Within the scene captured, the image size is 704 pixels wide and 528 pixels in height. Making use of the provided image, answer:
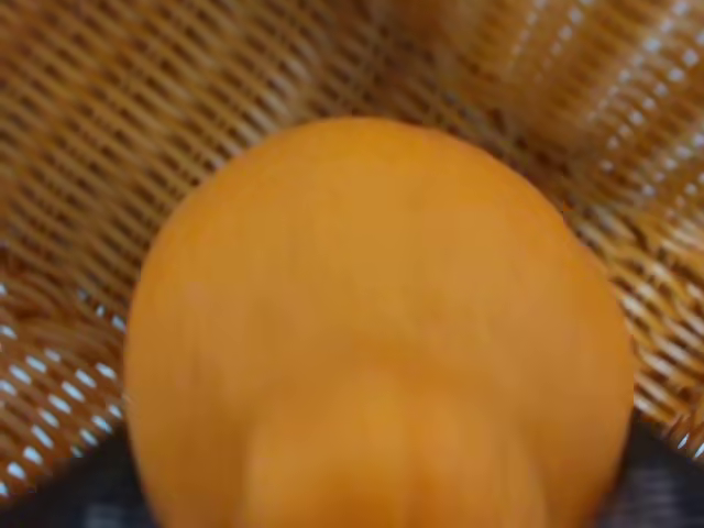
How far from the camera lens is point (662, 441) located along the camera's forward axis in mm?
109

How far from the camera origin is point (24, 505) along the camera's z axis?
8.5 cm

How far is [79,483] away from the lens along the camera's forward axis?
99mm

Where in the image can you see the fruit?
(374,320)

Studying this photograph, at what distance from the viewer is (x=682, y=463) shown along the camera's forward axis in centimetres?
10.2

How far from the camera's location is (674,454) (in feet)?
0.343

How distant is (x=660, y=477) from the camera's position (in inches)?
4.22

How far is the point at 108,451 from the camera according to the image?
109 mm
